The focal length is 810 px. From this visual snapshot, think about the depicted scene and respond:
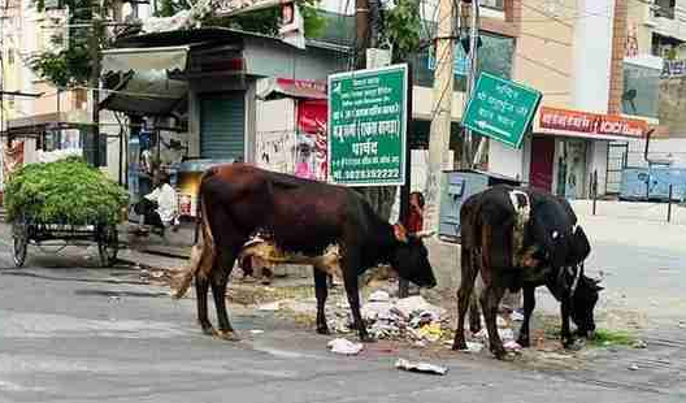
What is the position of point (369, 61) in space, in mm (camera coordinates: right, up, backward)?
(364, 1909, -11114)

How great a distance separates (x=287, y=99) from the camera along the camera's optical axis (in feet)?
50.4

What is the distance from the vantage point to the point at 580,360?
8225 mm

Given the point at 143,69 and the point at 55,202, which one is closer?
the point at 55,202

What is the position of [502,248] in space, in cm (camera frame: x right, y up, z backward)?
(160, -48, -814)

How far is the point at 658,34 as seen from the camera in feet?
151

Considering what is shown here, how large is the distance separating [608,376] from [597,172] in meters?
30.8

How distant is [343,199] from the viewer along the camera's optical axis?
890cm

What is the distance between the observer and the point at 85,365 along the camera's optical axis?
21.8ft

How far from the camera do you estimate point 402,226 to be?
924 centimetres

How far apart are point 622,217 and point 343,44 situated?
12.8 meters

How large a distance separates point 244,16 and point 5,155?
1695 centimetres

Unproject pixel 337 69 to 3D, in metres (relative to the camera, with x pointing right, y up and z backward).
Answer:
(-0.12, 2.80, -17.28)

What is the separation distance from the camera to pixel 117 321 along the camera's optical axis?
891 centimetres

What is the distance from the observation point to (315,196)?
8825 millimetres

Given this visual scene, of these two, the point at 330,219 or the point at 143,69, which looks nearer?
the point at 330,219

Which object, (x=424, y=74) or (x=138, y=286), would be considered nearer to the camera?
(x=138, y=286)

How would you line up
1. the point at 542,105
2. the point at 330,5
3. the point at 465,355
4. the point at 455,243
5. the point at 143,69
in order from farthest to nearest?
the point at 542,105 > the point at 330,5 > the point at 143,69 > the point at 455,243 > the point at 465,355

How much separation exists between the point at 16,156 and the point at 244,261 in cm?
2265

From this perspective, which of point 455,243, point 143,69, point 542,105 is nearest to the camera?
point 455,243

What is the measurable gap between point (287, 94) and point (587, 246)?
8.19 metres

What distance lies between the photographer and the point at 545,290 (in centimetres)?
1300

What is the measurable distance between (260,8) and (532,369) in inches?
321
